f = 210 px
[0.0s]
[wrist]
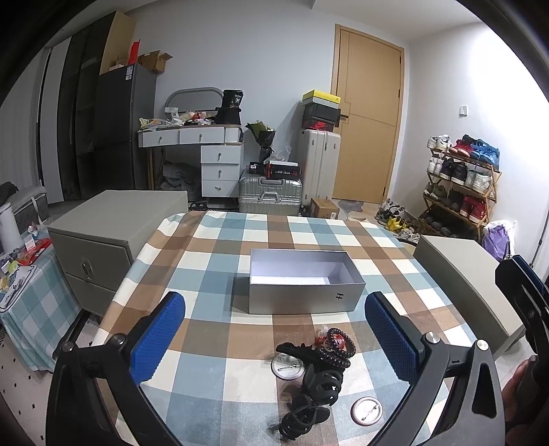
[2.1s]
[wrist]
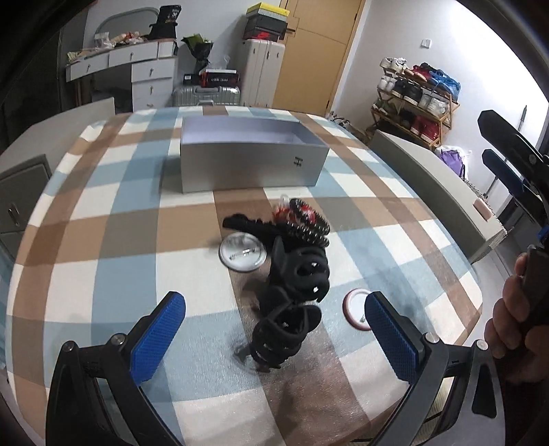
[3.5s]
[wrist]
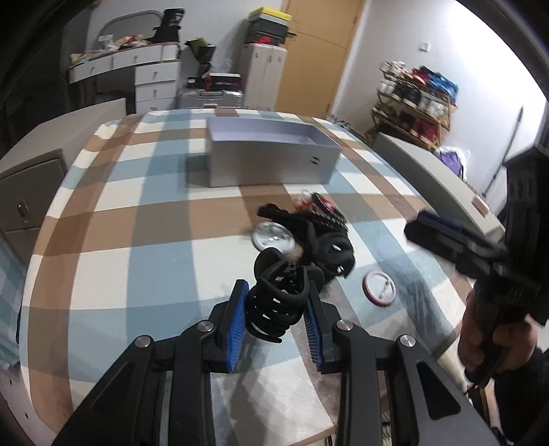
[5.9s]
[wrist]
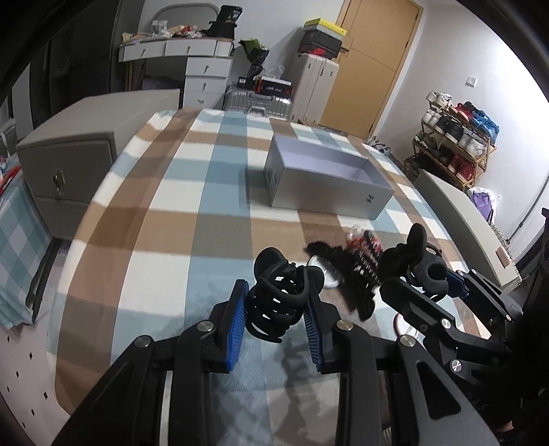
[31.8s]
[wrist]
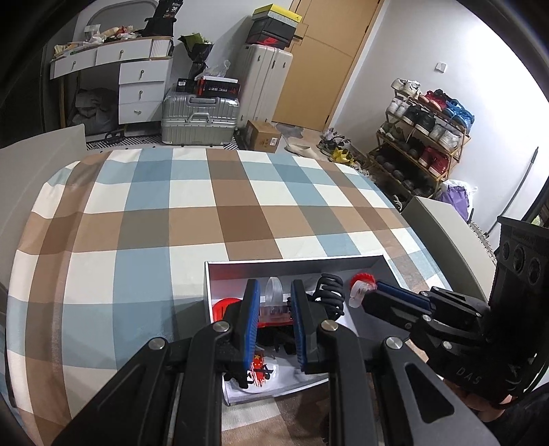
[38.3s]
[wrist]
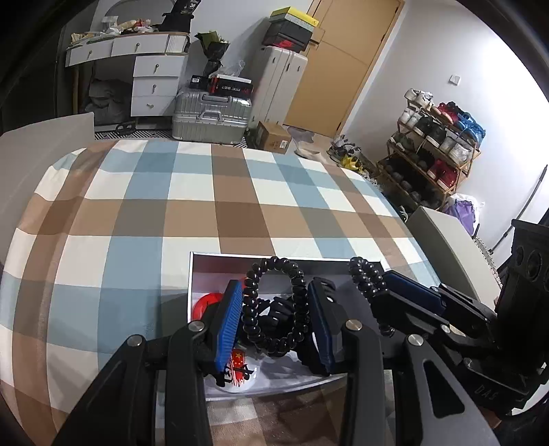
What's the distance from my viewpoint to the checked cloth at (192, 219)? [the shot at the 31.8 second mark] 0.244 metres
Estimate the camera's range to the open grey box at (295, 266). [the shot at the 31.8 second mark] 0.172 metres
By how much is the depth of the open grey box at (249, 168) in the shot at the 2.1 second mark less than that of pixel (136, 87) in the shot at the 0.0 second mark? 0.997 metres
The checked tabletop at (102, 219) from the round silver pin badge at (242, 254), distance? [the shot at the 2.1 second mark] 0.163 metres
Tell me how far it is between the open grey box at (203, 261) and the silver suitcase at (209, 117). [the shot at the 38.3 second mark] 1.220 metres
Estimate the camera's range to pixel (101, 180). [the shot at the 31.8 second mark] 0.231 metres
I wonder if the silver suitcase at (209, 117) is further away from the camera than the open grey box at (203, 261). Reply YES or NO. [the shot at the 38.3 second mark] YES
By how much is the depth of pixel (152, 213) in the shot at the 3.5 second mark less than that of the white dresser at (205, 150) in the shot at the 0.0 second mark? 1.373 metres
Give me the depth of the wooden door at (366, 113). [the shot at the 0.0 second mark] 1.881 metres
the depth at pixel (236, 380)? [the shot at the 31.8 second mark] 0.137 metres
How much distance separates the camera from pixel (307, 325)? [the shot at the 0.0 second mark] 0.301 metres
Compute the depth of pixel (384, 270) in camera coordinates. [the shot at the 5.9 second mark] 0.121 metres
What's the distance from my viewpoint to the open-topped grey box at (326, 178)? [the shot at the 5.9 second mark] 0.246 metres
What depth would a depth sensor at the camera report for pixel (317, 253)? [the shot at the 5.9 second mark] 0.232 metres
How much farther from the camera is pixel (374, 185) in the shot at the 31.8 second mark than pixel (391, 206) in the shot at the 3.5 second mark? 0.181 metres
